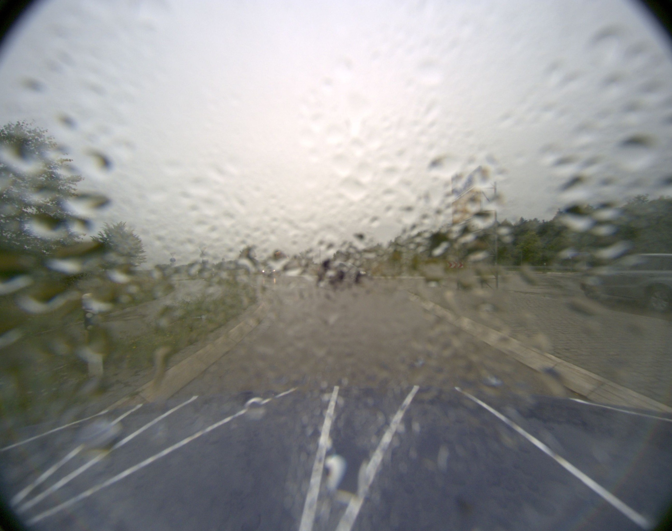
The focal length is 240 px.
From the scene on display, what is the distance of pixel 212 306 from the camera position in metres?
6.21

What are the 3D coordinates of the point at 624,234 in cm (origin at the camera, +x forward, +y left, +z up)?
(3851, -4684, 553)

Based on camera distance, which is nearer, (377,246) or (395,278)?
(395,278)

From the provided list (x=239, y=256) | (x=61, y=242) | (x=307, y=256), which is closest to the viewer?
(x=61, y=242)

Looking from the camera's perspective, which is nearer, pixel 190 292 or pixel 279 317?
pixel 279 317

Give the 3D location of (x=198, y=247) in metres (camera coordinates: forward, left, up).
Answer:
(28.09, 16.46, 2.40)

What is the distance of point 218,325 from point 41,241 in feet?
29.9

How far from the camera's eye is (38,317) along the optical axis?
18.6 feet

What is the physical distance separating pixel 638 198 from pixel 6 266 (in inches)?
2724

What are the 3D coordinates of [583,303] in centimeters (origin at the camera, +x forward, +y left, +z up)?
(793, -827, -119)

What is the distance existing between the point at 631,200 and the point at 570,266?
18.0 metres

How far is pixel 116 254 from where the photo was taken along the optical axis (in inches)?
901

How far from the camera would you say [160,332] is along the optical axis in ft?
15.5

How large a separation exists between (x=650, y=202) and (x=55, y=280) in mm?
73146

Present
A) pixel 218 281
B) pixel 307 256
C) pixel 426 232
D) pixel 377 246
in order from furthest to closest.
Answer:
pixel 426 232 > pixel 307 256 > pixel 377 246 > pixel 218 281

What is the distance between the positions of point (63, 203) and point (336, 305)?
10197 millimetres

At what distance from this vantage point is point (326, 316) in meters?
7.15

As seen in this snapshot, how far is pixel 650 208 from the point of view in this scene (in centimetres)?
3878

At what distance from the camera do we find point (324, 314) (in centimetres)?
747

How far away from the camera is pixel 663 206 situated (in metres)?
37.1

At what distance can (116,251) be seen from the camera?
24.4 meters

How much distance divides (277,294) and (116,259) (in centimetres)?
2093

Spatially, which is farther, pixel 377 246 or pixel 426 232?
pixel 426 232
